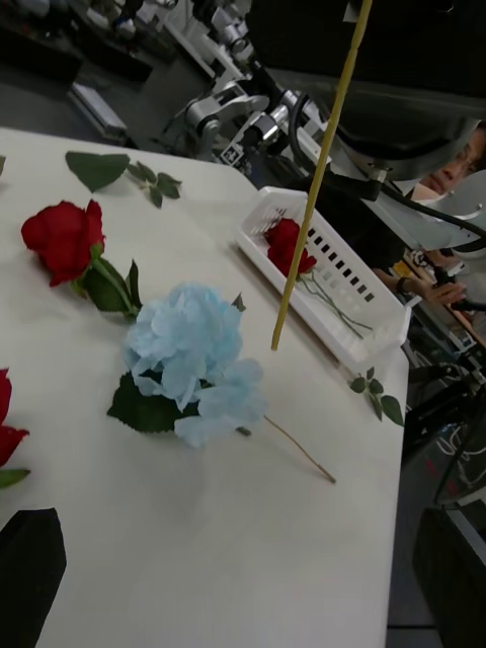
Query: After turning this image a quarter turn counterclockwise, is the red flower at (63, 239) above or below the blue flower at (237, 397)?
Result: below
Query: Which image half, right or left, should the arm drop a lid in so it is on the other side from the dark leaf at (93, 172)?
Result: right
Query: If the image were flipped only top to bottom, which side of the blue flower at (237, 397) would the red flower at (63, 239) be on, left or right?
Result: left
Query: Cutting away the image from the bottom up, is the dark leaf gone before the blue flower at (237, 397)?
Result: no
